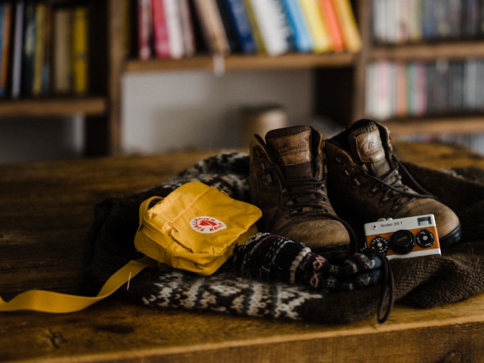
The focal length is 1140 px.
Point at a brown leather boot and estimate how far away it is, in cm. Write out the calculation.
Location: (379, 181)
Endpoints: (326, 140), (457, 241)
Size in pixels = sqrt((457 - 326)**2 + (241 - 140)**2) = 165 px
True size ~ 22.3 cm
Distance from the camera = focal length * true size / size in pixels = 1140 * 22.3 / 165 = 154.1 cm
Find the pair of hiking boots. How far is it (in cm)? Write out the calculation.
Location: (338, 181)
Endpoints: (251, 171), (453, 212)
Size in pixels = sqrt((453 - 251)**2 + (212 - 171)**2) = 206 px
True size ~ 27.4 cm
Distance from the camera = focal length * true size / size in pixels = 1140 * 27.4 / 206 = 151.6 cm
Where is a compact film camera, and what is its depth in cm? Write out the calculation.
Location: (404, 236)
Endpoints: (365, 236), (438, 238)
Size in pixels = sqrt((438 - 365)**2 + (238 - 236)**2) = 73 px
True size ~ 9.2 cm
Distance from the camera = focal length * true size / size in pixels = 1140 * 9.2 / 73 = 143.7 cm
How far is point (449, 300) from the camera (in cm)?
136.5
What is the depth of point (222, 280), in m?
1.37
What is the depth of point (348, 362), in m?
1.31
